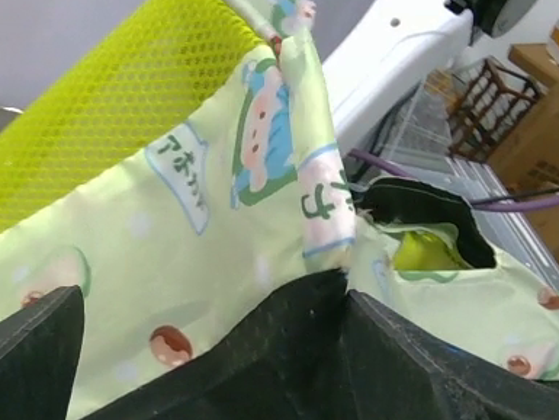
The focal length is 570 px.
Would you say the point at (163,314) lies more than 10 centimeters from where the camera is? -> Yep
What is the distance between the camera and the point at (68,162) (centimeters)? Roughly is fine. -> Looks like 20 centimeters.
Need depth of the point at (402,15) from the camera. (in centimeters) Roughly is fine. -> That's 40 centimeters.
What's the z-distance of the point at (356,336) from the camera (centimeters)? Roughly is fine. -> It's about 14 centimeters away.
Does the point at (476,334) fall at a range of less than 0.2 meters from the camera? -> Nope
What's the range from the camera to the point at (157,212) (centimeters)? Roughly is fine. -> I'd say 19 centimeters.
